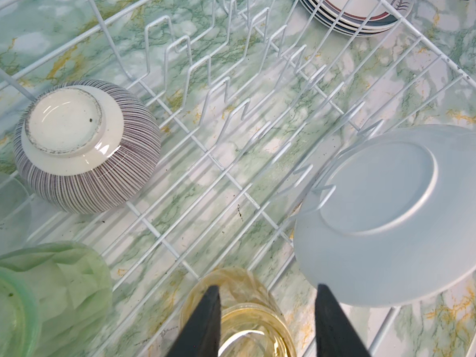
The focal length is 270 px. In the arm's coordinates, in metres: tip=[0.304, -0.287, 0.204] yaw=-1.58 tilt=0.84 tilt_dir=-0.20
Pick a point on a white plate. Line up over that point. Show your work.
White plate: at (407, 212)
Spot straight below the gripper: (227, 271)
Gap right in the picture ~ 0.111 m
Gap up in the picture ~ 0.037 m
Picture right, in the arm's axes = (cos(yaw), sin(yaw)) = (cos(-1.58), sin(-1.58)) = (-0.009, -1.000)
Picture up, in the arm's axes = (-sin(yaw), cos(yaw)) = (1.000, -0.009)
Move = gap right * picture right + gap up * picture up = 0.111 * (-0.009, -1.000) + 0.037 * (1.000, -0.009) = (0.036, -0.111) m
Goal = tip + move = (0.304, -0.287) + (0.036, -0.111) = (0.340, -0.398) m
Distance to move = sqrt(0.036**2 + (-0.111)**2) = 0.117 m
Lined up before moving (within 0.02 m)? 0.117 >= 0.02, so no
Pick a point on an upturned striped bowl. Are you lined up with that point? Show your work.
Upturned striped bowl: at (88, 145)
Spot straight below the gripper: (227, 271)
Gap right in the picture ~ -0.109 m
Gap up in the picture ~ 0.082 m
Picture right, in the arm's axes = (cos(yaw), sin(yaw)) = (cos(-1.58), sin(-1.58)) = (-0.009, -1.000)
Picture up, in the arm's axes = (-sin(yaw), cos(yaw)) = (1.000, -0.009)
Move = gap right * picture right + gap up * picture up = -0.109 * (-0.009, -1.000) + 0.082 * (1.000, -0.009) = (0.083, 0.108) m
Goal = tip + move = (0.304, -0.287) + (0.083, 0.108) = (0.387, -0.179) m
Distance to move = sqrt(0.083**2 + 0.108**2) = 0.136 m
Lined up (within 0.02 m)? 0.136 >= 0.02, so no
